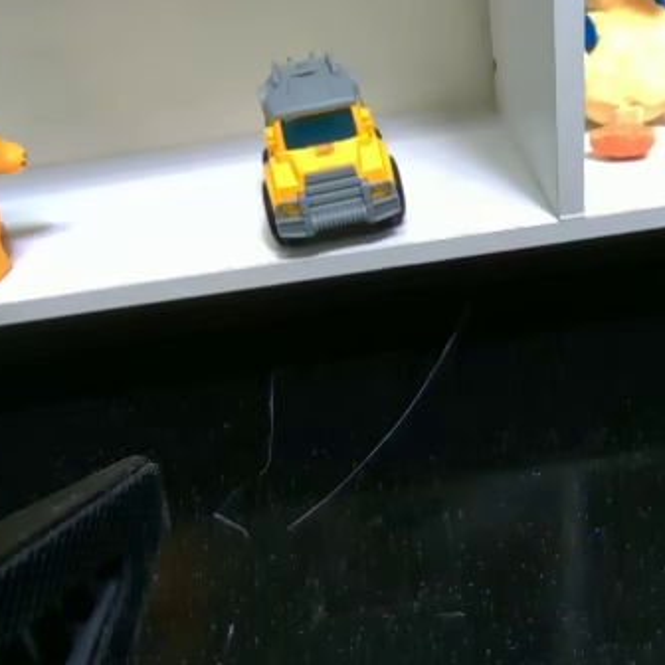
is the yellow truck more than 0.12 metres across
no
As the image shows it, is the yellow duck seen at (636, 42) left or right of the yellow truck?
right
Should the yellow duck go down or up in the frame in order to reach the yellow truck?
down
